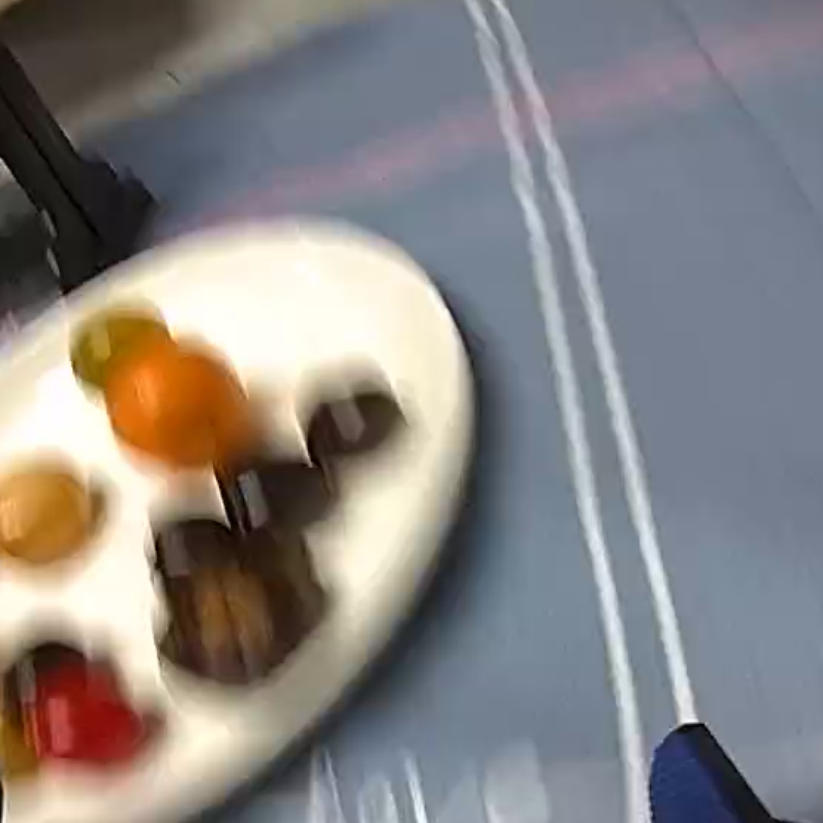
<question>To line the dark brown fruit at x=355, y=425 up horizontally with the orange at x=175, y=404 in the image, which way should it not slide, right or left?</question>
<answer>right</answer>
<question>Turn this picture upside down. Is the orange at x=175, y=404 then on the right or left of the dark brown fruit at x=355, y=425?</question>
<answer>right</answer>
